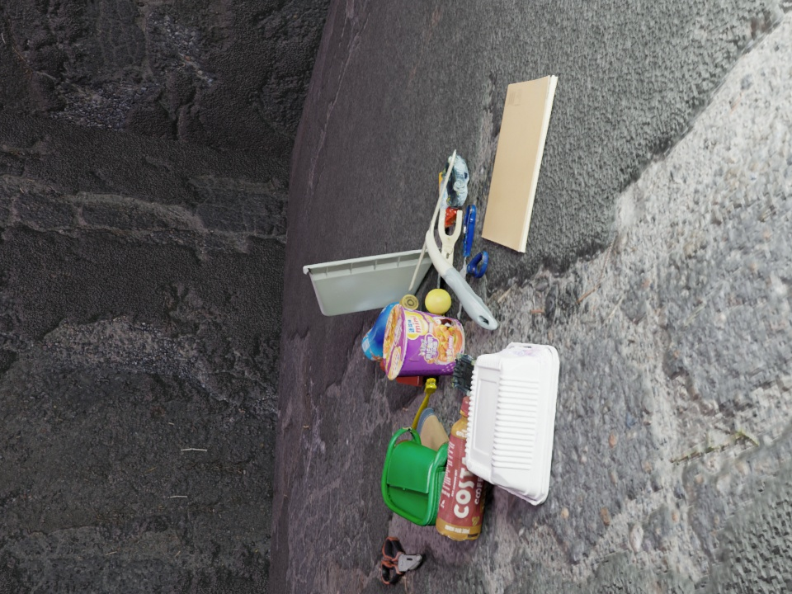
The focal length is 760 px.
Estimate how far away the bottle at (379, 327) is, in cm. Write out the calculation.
Edge pixels: (411, 294), (367, 358)
True span across the view ≈ 14.1 cm
Span in the image = sqrt((411 - 367)^2 + (358 - 294)^2) = 78 px
Distance = focal length * true span / span in the image = 760 * 14.1 / 78 = 137.4 cm
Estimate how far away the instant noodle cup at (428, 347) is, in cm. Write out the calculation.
Edge pixels: (383, 342), (465, 342)
True span across the view ≈ 12.0 cm
Span in the image = 465 - 383 = 82 px
Distance = focal length * true span / span in the image = 760 * 12.0 / 82 = 111.2 cm
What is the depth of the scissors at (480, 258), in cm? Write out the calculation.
Edge pixels: (474, 204), (469, 278)
True span across the view ≈ 10.8 cm
Span in the image = sqrt((474 - 469)^2 + (278 - 204)^2) = 74 px
Distance = focal length * true span / span in the image = 760 * 10.8 / 74 = 110.9 cm
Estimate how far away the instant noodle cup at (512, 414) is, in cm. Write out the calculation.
Edge pixels: (520, 342), (508, 492)
True span across the view ≈ 17.1 cm
Span in the image = sqrt((520 - 508)^2 + (492 - 342)^2) = 150 px
Distance = focal length * true span / span in the image = 760 * 17.1 / 150 = 86.6 cm
